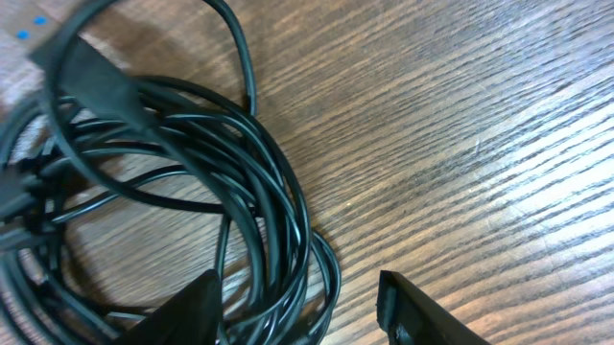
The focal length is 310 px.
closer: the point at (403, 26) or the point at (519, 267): The point at (403, 26).
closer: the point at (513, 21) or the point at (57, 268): The point at (513, 21).
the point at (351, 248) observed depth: 11.9 cm.
